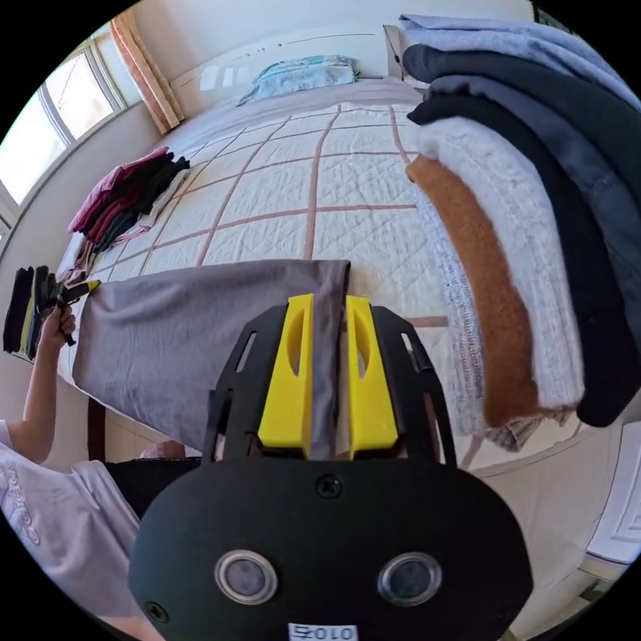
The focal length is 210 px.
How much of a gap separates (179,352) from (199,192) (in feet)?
1.295

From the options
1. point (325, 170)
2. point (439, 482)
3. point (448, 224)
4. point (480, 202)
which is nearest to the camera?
point (439, 482)

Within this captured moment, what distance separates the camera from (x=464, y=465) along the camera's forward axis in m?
0.166

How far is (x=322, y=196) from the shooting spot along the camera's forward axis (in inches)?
12.06

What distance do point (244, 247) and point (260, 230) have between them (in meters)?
0.037

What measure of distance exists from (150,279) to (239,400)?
1.170ft

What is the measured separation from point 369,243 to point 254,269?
0.145 metres

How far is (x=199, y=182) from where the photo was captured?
1.448 feet

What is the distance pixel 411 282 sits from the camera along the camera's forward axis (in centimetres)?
21.6

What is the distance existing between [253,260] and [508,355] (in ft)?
0.944

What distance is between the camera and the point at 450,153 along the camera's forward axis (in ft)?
0.415

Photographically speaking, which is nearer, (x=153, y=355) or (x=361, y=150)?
(x=153, y=355)

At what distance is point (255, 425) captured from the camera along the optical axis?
0.204ft

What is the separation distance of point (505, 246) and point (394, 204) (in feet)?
0.721

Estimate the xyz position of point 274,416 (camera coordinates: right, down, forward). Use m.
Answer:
(-0.015, 0.031, 0.065)

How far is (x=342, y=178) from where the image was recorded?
0.319 meters

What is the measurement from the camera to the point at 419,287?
0.695 ft

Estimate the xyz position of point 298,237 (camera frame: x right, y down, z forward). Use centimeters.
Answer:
(-3.0, -11.1, 27.5)

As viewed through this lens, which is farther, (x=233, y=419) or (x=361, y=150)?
(x=361, y=150)

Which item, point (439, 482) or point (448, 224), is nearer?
point (439, 482)

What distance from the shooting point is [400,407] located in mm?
65

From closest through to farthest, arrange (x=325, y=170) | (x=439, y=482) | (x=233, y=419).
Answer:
1. (x=439, y=482)
2. (x=233, y=419)
3. (x=325, y=170)

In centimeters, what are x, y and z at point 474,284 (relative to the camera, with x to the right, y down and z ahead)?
(11.2, -2.7, 13.0)
